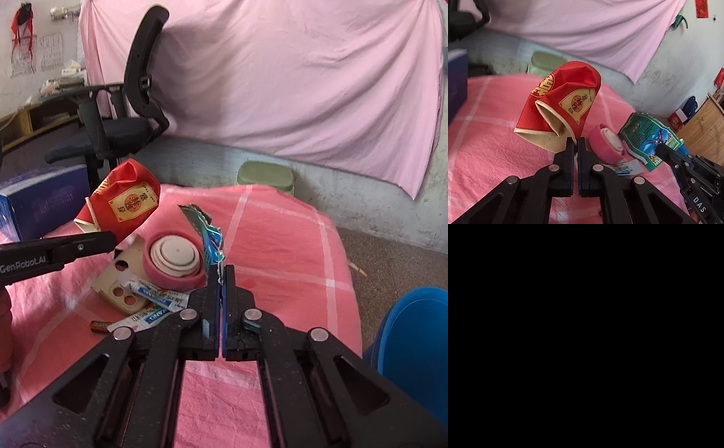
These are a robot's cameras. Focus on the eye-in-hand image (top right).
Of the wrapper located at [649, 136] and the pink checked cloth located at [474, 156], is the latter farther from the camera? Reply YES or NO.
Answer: NO
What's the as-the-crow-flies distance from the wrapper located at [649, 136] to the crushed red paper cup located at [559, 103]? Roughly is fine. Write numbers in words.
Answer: One hundred twenty-eight millimetres
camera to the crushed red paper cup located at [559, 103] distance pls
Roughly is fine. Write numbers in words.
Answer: One hundred eleven millimetres
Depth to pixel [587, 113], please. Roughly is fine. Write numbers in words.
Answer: One hundred thirty-three millimetres
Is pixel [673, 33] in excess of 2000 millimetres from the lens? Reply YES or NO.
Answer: NO
